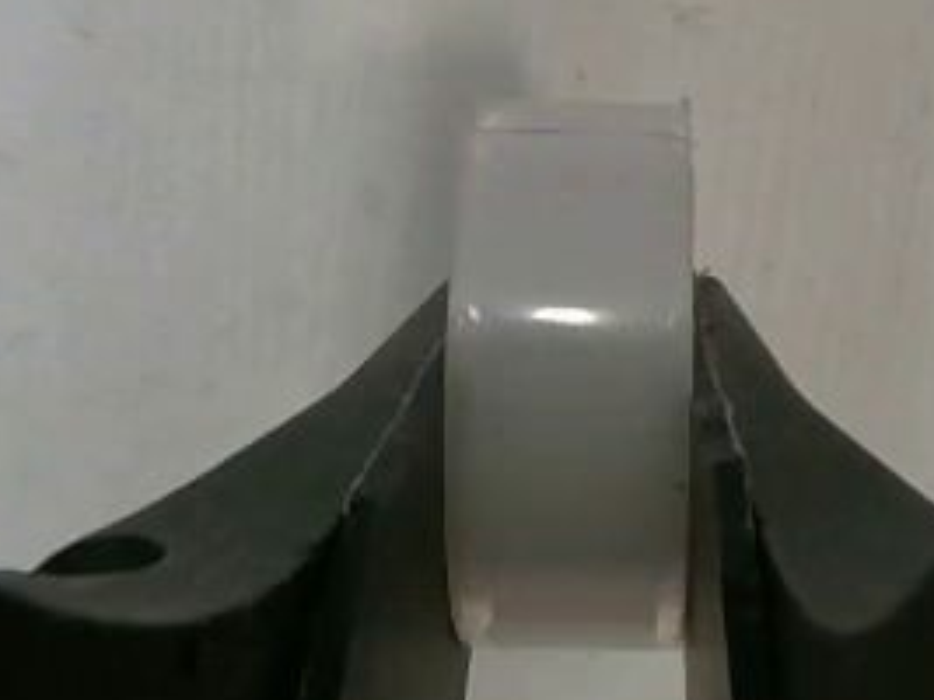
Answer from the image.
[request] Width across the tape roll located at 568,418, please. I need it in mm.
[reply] around 21 millimeters
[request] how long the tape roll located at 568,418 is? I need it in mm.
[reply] around 49 millimeters
